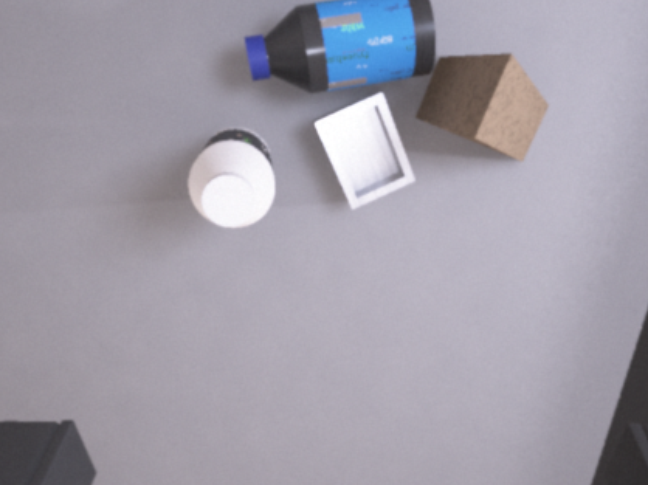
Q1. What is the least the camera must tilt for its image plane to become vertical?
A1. 73°.

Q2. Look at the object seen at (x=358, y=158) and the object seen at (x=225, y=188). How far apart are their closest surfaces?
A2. 4.2 centimetres.

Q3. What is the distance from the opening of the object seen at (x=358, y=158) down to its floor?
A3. 2.3 centimetres.

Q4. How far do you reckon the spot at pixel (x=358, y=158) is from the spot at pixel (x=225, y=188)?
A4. 17.4 centimetres.

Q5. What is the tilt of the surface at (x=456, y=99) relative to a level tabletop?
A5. 90°.

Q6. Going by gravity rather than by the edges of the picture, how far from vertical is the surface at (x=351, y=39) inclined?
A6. 86°.

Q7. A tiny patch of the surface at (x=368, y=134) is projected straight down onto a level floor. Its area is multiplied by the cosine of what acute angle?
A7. 0°.

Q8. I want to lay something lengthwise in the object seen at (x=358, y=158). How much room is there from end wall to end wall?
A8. 6.1 centimetres.

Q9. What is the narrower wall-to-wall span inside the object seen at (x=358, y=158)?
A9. 4.3 centimetres.

